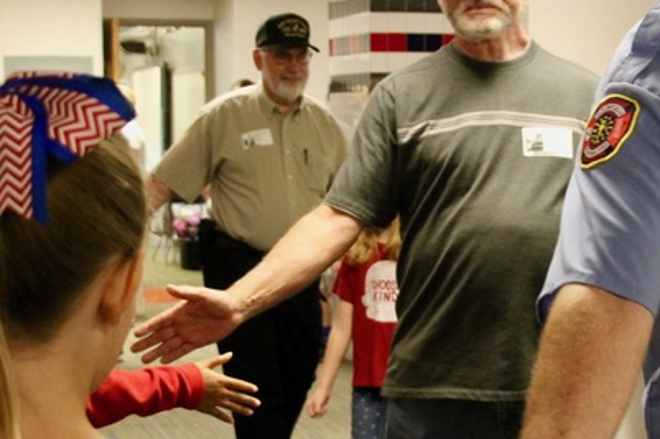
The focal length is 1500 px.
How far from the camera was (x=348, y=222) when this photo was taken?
126 inches

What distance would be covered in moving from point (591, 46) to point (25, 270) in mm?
5040

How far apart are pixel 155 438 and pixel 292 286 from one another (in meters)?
4.23

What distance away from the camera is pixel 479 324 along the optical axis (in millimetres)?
3176

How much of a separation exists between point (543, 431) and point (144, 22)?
14.5m

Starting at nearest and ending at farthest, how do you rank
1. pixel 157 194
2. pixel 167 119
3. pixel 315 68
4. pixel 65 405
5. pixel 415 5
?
pixel 65 405, pixel 157 194, pixel 415 5, pixel 315 68, pixel 167 119

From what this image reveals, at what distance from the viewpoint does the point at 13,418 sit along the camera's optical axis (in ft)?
4.25

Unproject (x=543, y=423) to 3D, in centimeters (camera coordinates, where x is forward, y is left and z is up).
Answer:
(189, -27, -26)

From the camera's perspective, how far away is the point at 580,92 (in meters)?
3.27

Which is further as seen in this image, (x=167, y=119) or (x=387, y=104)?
(x=167, y=119)

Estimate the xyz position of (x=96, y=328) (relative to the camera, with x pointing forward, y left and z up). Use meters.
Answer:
(1.40, 0.21, -0.10)

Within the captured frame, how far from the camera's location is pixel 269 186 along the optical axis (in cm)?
569

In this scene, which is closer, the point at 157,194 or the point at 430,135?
the point at 430,135

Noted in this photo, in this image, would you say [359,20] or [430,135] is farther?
[359,20]

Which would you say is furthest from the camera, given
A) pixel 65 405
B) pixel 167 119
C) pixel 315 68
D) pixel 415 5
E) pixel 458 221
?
pixel 167 119

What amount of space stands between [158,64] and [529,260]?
632 inches

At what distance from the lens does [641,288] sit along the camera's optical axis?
1.91 meters

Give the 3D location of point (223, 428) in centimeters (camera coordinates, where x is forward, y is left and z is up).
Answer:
(737, 52, -102)

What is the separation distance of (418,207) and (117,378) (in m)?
1.09

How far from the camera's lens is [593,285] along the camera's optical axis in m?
1.93

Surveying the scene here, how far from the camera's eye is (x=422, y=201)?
3275mm

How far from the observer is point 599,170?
6.48 ft

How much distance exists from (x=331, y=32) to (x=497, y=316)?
708 cm
